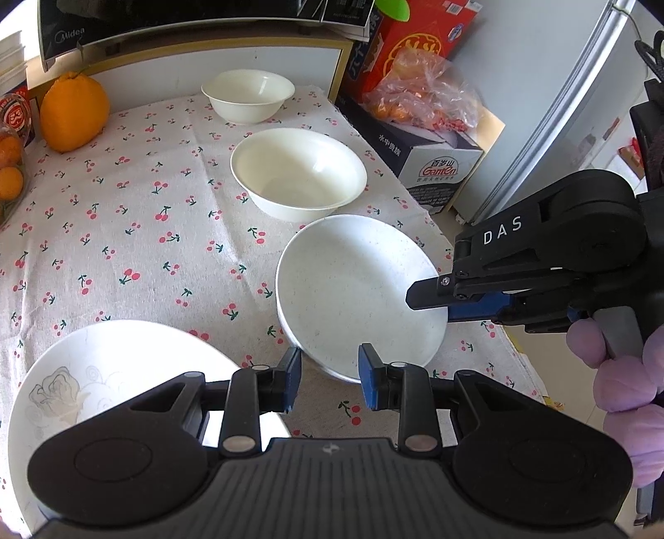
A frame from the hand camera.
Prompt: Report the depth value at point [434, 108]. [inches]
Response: 21.7in

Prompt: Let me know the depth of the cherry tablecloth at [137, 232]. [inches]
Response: 8.8in

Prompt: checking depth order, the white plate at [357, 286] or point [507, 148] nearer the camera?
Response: the white plate at [357, 286]

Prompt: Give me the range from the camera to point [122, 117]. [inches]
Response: 11.9in

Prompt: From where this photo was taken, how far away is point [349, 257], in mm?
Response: 209mm

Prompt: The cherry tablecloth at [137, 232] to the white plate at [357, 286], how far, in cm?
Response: 18.8cm

